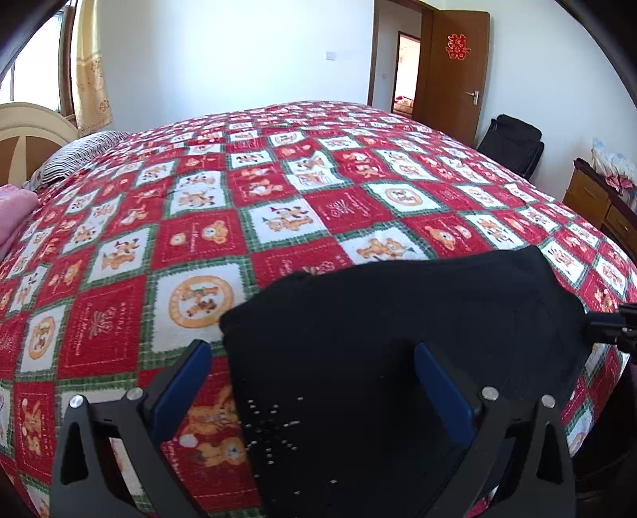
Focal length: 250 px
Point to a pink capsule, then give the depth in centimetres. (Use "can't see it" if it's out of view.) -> can't see it
Where in the image can you see a patterned bedspread? (Use "can't see it" if it's out of view.) -> <199, 239>
